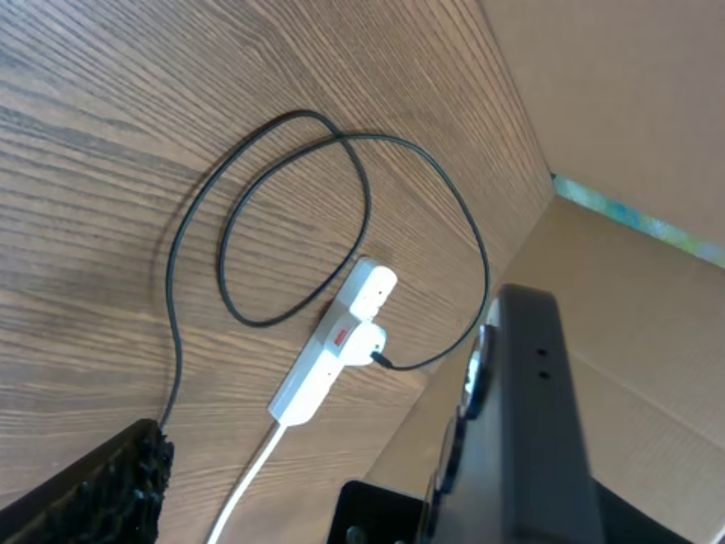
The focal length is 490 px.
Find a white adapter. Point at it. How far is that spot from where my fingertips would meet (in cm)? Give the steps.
Where the fingertips would meet: pixel (328, 446), depth ~ 9.5 cm
White adapter: pixel (348, 339), depth ~ 49.9 cm
Forward = object depth - fingertip depth = 49.9 - 9.5 = 40.4 cm
Right of the fingertips ~ 1.5 cm
Down from the fingertips ~ 3.3 cm
Straight-line distance = sqrt(forward**2 + right**2 + down**2) = sqrt(40.4**2 + 1.5**2 + 3.3**2) = 40.6 cm
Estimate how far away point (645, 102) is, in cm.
45.5
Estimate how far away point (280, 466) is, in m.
0.646
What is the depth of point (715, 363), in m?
0.665
